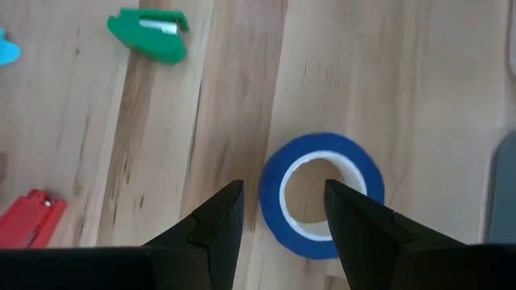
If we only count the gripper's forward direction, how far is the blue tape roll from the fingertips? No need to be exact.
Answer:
approximately 7 millimeters
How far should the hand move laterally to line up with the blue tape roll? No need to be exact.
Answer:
10 millimeters right
